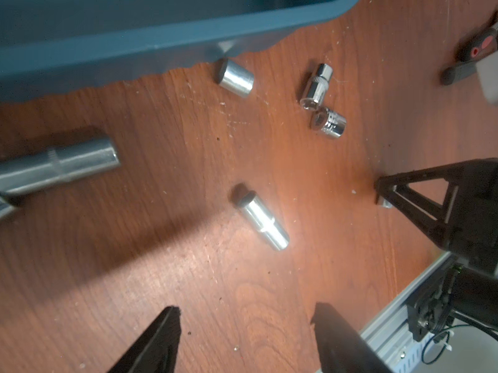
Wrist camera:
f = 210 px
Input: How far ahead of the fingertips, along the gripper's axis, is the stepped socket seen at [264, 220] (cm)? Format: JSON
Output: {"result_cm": 6.5}
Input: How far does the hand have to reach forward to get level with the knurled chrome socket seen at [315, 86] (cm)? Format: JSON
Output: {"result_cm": 11.3}
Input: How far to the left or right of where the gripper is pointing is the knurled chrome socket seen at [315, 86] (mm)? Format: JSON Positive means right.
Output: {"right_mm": 49}
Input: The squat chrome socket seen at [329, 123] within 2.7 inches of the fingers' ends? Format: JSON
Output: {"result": false}
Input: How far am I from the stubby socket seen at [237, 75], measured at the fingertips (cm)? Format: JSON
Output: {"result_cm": 12.3}
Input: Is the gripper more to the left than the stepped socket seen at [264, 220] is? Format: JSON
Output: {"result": true}
